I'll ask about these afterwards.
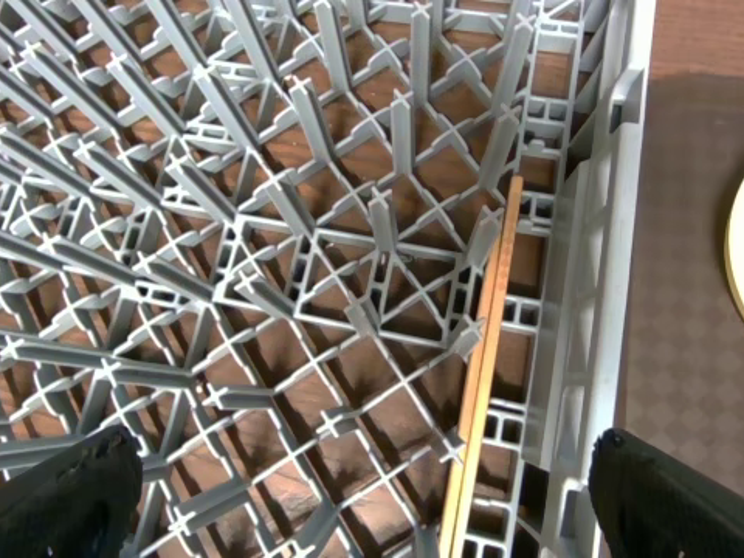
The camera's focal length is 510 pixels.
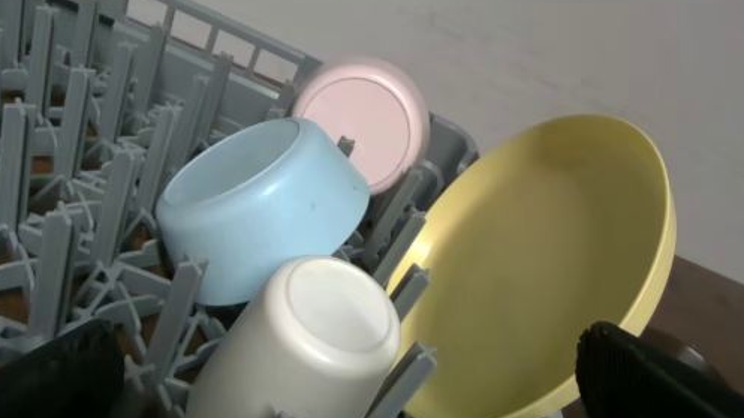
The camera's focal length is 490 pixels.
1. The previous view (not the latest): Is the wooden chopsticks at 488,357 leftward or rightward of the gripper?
Right
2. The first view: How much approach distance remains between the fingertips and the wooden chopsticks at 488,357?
Approx. 0.163 m
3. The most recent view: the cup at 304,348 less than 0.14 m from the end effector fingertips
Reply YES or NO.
YES
